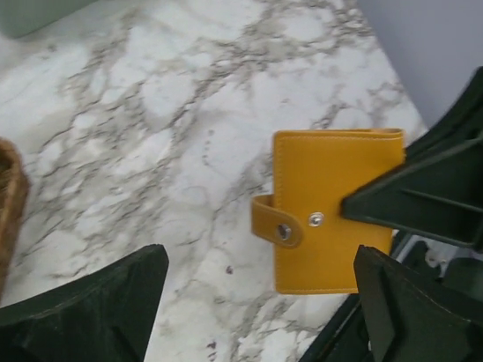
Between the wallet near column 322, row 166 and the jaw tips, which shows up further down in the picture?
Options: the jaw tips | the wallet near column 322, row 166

the jaw tips

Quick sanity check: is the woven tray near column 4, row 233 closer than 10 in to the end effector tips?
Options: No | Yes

Yes

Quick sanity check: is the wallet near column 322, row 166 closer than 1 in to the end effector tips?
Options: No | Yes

No

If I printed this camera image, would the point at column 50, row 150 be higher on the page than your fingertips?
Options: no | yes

yes

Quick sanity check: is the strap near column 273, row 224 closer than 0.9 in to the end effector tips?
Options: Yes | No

No

